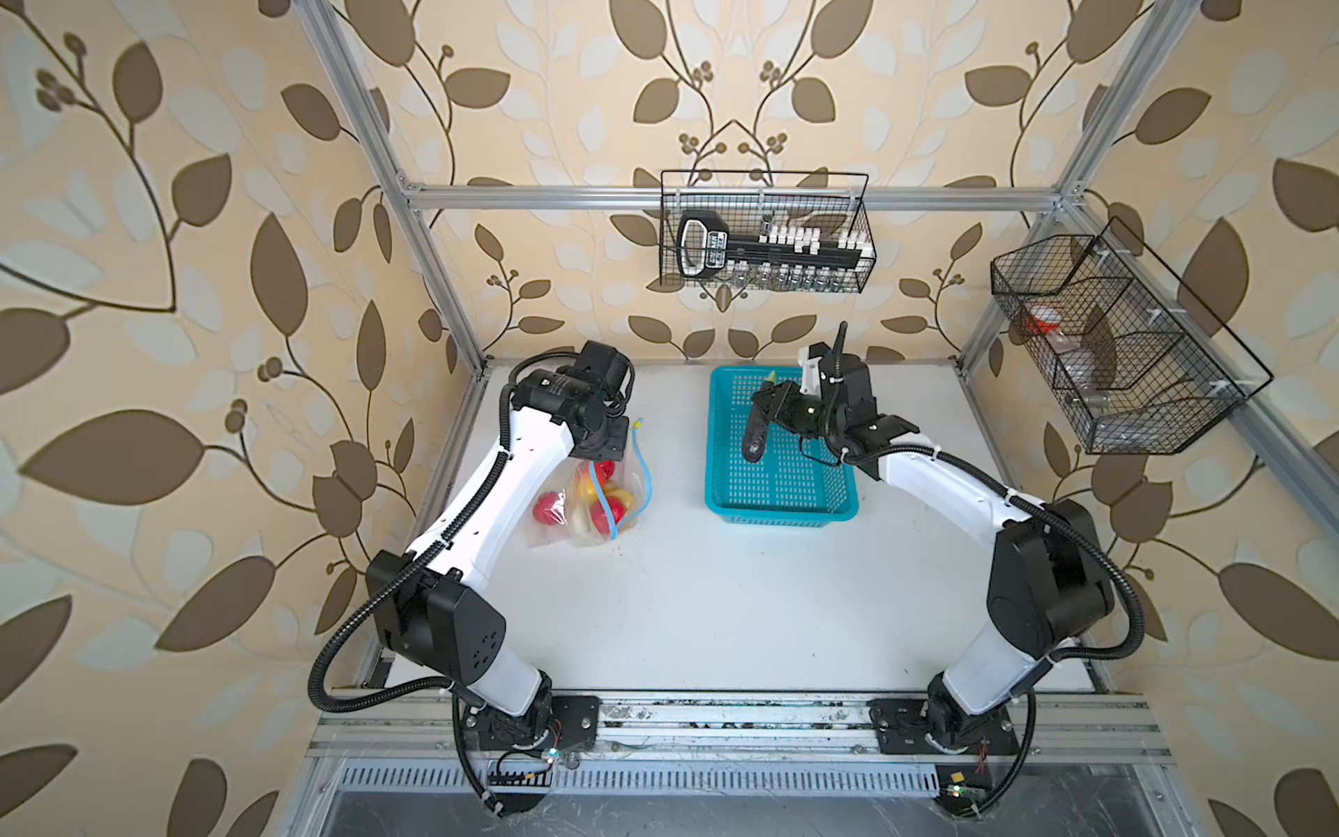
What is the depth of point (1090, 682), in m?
0.790
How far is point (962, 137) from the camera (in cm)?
86.3
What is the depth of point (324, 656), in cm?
38.0
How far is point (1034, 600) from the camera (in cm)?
45.6
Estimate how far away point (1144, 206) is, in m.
0.790
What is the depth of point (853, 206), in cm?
92.9
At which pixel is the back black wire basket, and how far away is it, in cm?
(758, 229), 81.2 cm
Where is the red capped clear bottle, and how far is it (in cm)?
(1042, 320), 82.1 cm
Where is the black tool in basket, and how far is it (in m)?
(703, 237), 0.835 m
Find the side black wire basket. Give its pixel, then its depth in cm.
(1135, 363), 74.5 cm
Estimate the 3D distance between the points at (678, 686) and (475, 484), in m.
0.506
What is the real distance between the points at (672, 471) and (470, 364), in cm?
58.5
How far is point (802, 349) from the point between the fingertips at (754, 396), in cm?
11.4
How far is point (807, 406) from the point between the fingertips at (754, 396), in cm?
13.7
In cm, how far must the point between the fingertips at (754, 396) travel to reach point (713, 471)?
15.4
